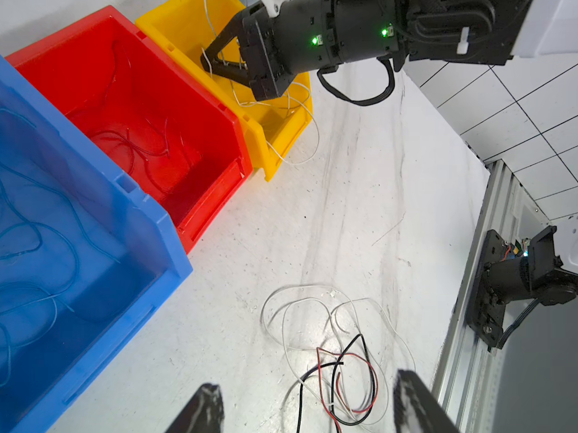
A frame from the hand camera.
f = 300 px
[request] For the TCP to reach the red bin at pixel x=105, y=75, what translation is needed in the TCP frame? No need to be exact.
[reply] 17cm to the left, 7cm up, 25cm forward
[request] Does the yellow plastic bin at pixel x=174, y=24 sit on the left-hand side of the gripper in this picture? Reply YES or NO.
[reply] YES
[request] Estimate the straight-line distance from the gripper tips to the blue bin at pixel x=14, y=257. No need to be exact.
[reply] 26cm
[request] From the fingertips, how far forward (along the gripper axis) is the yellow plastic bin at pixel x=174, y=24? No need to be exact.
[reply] 28cm
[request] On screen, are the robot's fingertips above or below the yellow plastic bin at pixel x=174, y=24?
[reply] Below
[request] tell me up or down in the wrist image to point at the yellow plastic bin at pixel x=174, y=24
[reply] Up
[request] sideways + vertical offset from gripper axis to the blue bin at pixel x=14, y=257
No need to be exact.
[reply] 22cm to the left, 5cm down
